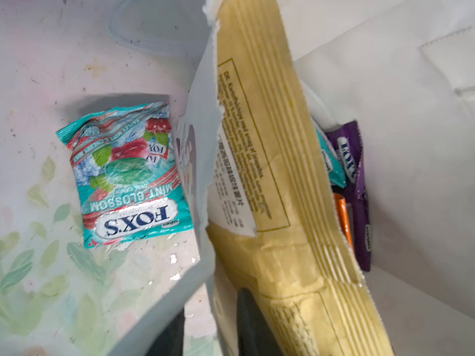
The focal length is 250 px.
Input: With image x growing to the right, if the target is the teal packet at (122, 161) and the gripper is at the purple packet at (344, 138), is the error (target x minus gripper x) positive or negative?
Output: Negative
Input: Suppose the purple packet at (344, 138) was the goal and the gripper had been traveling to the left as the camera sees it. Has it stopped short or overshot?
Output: Overshot
